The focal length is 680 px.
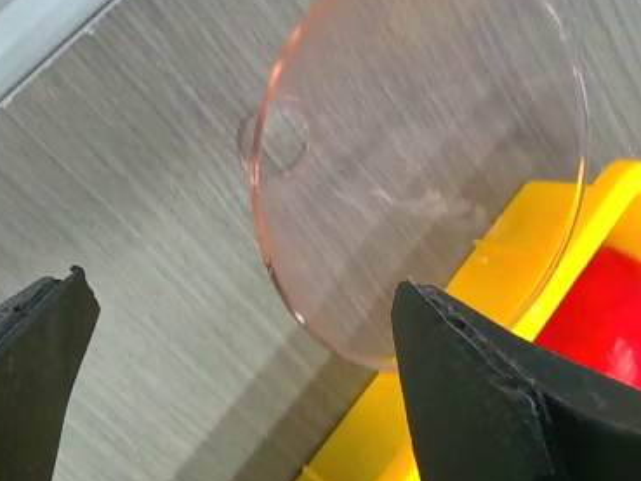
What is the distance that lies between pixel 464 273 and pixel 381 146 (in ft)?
0.23

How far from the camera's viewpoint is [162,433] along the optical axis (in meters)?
0.27

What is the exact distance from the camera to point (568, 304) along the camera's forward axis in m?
0.30

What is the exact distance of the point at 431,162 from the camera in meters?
0.31

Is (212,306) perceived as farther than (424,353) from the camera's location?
Yes

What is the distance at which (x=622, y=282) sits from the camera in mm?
301

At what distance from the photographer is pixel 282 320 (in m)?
0.28

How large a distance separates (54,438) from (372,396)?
19.1 cm

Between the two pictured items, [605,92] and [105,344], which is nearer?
[105,344]

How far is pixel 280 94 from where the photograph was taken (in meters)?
0.26

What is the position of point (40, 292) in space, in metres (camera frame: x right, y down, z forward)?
(-0.056, 0.010, 0.132)

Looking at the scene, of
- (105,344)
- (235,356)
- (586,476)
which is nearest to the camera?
(586,476)

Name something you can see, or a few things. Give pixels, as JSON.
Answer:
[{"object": "clear pinkish disc", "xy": [428, 143]}]

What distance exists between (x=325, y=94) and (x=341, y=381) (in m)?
0.12

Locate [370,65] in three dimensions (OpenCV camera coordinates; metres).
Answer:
(0.020, -0.073, 0.283)

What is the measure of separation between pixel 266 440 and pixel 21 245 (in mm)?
132

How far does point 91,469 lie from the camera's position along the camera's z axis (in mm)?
253

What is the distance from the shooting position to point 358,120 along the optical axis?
286mm
